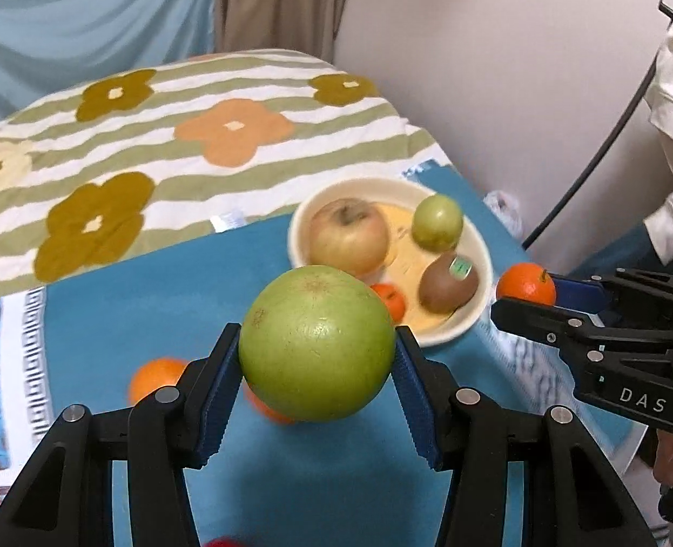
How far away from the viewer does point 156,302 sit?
10.52 inches

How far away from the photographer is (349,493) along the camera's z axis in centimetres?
20.7

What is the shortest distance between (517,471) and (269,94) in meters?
0.982

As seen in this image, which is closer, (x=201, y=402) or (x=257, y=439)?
(x=201, y=402)

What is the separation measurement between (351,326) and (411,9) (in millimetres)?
1179

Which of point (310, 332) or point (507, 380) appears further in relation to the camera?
point (507, 380)

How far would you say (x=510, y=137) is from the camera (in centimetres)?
78.5

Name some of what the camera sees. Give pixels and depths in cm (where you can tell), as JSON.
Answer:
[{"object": "bowl", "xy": [474, 318], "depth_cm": 27.2}, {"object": "black cable", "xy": [593, 167]}, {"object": "large green fruit", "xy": [318, 343], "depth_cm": 9.1}]

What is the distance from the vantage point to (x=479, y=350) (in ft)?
0.964

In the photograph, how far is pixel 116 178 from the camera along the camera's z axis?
566mm

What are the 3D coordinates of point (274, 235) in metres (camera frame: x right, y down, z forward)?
(-0.063, -0.039, 0.335)

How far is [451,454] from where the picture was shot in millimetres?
67

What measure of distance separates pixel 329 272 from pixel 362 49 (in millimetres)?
1340

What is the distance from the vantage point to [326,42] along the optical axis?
1191mm

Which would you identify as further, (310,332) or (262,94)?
(262,94)

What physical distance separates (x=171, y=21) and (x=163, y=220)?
1.102 metres

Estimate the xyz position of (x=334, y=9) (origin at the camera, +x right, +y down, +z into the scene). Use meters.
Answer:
(0.006, -1.095, 1.065)

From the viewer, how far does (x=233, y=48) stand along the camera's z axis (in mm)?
1097
